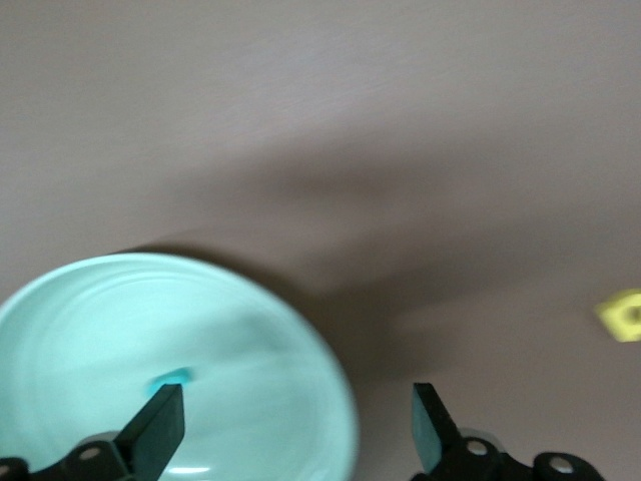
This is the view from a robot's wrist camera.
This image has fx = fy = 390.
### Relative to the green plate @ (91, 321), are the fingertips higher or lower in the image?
Lower.

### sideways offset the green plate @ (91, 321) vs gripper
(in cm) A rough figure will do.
Left by 11cm.

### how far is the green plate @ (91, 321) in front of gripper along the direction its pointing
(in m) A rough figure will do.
0.04m.

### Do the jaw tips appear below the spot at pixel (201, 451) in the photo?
No.

